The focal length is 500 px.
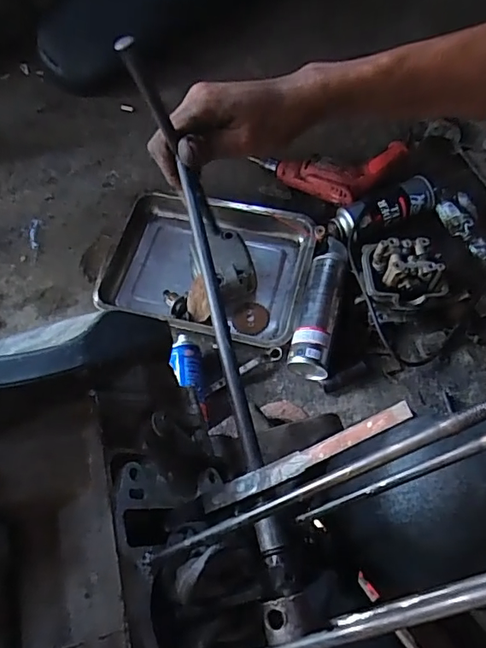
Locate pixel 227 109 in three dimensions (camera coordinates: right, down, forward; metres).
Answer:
(-0.012, -0.163, 0.380)

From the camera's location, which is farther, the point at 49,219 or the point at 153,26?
the point at 153,26

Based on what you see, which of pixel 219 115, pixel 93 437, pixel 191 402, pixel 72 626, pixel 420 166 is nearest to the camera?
pixel 72 626

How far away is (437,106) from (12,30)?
1033 millimetres

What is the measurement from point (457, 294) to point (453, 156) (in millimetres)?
299

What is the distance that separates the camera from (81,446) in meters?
0.261

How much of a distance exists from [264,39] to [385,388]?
87.7 centimetres

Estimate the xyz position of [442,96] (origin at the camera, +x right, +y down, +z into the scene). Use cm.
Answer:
(17.1, -19.5, 42.7)

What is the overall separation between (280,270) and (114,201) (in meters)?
0.379

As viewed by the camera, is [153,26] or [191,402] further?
[153,26]

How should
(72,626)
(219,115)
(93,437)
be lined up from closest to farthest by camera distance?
(72,626), (93,437), (219,115)

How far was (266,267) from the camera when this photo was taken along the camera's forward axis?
89.9cm

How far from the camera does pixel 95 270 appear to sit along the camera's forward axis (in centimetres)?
91.2

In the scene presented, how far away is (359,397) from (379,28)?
3.096 ft

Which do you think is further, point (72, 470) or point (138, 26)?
point (138, 26)

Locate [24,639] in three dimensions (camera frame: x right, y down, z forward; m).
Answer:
(-0.101, 0.145, 0.232)

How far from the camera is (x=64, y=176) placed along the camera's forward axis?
1055 millimetres

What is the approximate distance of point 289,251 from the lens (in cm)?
90.1

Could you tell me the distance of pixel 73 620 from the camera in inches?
9.03

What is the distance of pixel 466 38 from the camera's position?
1.326 ft

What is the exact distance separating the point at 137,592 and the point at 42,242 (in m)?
0.841

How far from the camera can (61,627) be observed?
230 millimetres

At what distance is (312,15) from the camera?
119.0 centimetres
